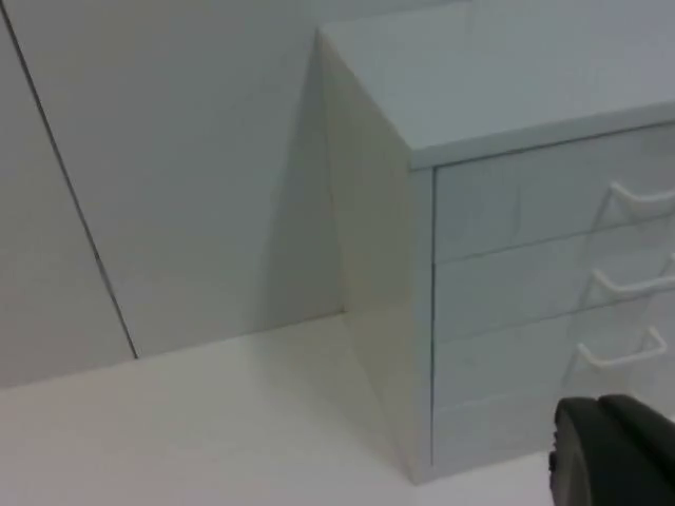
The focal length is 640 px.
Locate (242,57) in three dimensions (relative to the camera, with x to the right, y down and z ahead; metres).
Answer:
(-0.088, -0.184, 0.577)

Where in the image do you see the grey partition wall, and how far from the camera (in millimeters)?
[159, 158], 614 millimeters

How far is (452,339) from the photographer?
48.8 centimetres

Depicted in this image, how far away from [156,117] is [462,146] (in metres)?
0.321

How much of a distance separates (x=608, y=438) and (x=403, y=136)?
12.51 inches

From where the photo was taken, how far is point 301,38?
581mm

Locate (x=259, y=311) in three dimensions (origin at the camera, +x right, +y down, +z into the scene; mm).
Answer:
(-96, 55, 756)

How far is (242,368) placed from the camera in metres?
0.730

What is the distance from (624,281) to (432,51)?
0.762ft

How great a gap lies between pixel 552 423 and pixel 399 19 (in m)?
0.388

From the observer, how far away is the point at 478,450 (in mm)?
583

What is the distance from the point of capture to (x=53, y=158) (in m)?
0.590

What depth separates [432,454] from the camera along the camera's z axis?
56.8 cm

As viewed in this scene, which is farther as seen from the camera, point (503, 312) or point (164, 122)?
point (164, 122)

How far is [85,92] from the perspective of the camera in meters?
0.561

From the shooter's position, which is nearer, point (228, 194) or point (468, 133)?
point (468, 133)

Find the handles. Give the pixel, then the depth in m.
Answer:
(630, 288), 0.498 m

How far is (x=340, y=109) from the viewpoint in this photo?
0.556m

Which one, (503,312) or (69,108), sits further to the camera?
(69,108)
